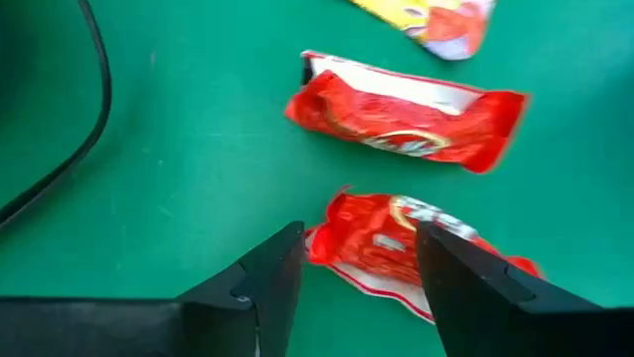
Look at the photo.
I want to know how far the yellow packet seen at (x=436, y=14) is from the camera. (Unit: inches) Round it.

The yellow packet seen at (x=436, y=14) sits about 6 inches away.

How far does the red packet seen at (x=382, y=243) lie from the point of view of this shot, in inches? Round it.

Close to 4 inches.

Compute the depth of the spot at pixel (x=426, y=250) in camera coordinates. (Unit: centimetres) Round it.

9 centimetres from the camera.

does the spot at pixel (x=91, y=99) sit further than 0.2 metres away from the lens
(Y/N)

N

